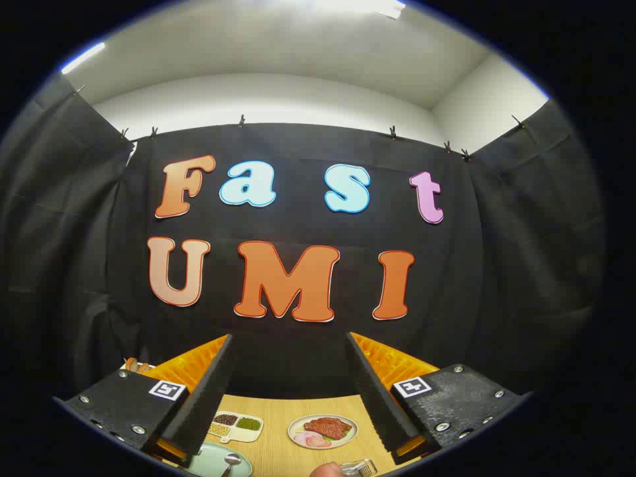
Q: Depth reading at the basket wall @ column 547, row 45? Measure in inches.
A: The camera can't see the basket wall from here.
Q: Estimate the true distance between the small square marker @ column 167, row 389 and the spot at column 171, row 368. Measure in inches.
A: From the small square marker @ column 167, row 389 to the spot at column 171, row 368 it is 1.2 inches.
Q: Distance from camera: which is greater, the spot at column 272, row 131 or the spot at column 278, row 91?
A: Comparing how far the spot at column 272, row 131 and the spot at column 278, row 91 are from the camera, the farther is the spot at column 278, row 91.
